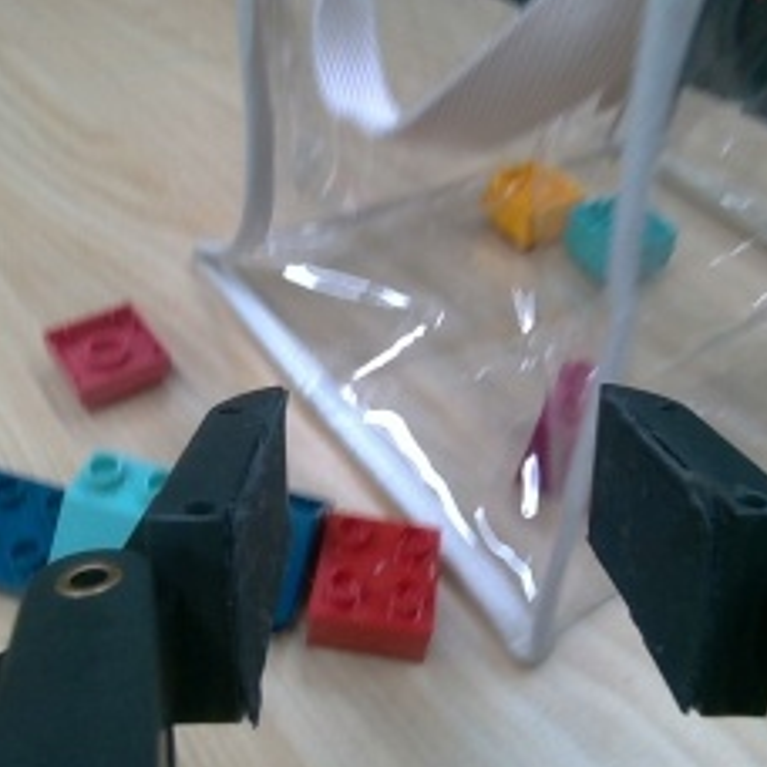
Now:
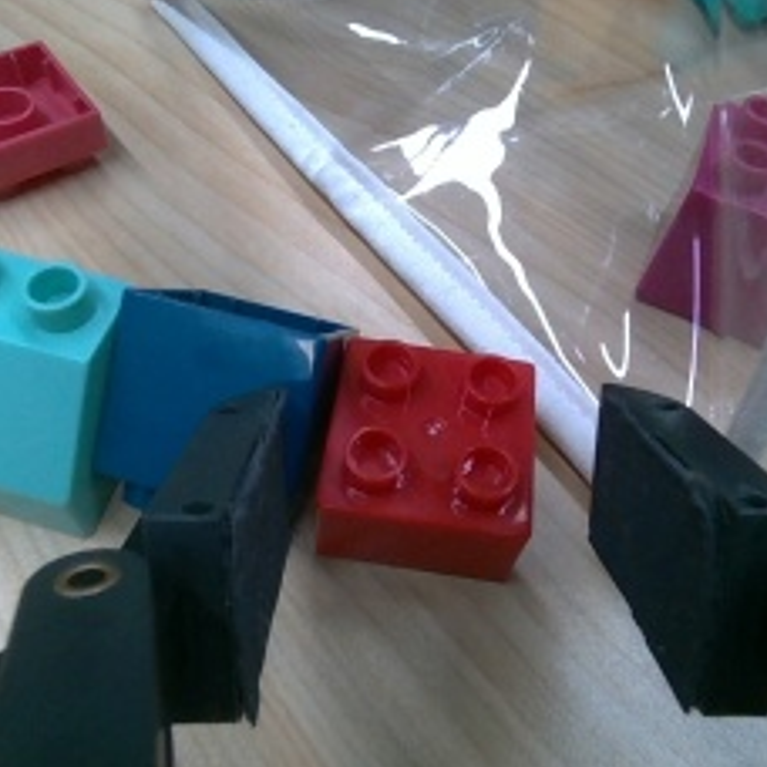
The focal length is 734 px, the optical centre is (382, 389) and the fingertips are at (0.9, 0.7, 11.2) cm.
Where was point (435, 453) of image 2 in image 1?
[378, 583]
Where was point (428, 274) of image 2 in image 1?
[379, 465]
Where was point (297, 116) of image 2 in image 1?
[297, 351]
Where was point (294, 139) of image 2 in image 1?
[295, 369]
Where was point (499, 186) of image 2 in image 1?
[428, 404]
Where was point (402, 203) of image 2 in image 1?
[363, 417]
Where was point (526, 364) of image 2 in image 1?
[435, 530]
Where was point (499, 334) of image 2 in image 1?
[422, 507]
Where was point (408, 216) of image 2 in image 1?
[367, 426]
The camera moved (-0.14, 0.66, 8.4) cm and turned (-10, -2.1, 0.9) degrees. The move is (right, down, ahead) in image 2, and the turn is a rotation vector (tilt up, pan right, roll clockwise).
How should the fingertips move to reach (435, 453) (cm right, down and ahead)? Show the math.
In image 1: (378, 583)
Lens distortion: small
With the camera's turn undone = (378, 583) rotated by (10, 2.1, -0.9) degrees = (407, 451)
Disparity in x = 407 - 435 = -28 px
Pixels from centre = 407 - 382 = 25 px
Depth = (focal length * move right - pixels from centre * move ahead) / disparity = (734 * (-0.14) - 25 * 8.4) / (-28) = (-102.76 - 210) / (-28) = -312.76 / (-28) = 11.2 cm
Right of the camera = (x - centre x) * depth / focal length = (435 - 382) * 11.2 / 734 = 0.8 cm
Down from the camera = (y - centre y) * depth / focal length = (453 - 389) * 11.2 / 734 = 1.0 cm
Offset = (right, down, depth) - fingertips = (0.8, 1.0, 11.2) - (0.9, 0.7, 11.2) = (-0.1, 0.3, 0.0) cm
Between the fingers? yes
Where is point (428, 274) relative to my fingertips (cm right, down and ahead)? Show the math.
In image 1: (379, 465)
Lens distortion: small
With the camera's turn undone = (379, 465) rotated by (10, 2.1, -0.9) degrees = (406, 336)
Disparity in y = 336 - 274 = 62 px
Pixels from centre = 336 - 389 = -53 px
Depth = (focal length * move down - pixels from centre * move ahead) / disparity = (734 * 0.66 - (-53) * 8.4) / 62 = (484.44 - (-445.2)) / 62 = 929.64 / 62 = 15.0 cm
Right of the camera = (x - centre x) * depth / focal length = (428 - 382) * 15.0 / 734 = 0.9 cm
Down from the camera = (y - centre y) * depth / focal length = (274 - 389) * 15.0 / 734 = -2.4 cm
Offset = (right, down, depth) - fingertips = (0.9, -2.4, 15.0) - (0.9, 0.7, 11.2) = (0.0, -3.1, 3.8) cm
Between the fingers? no
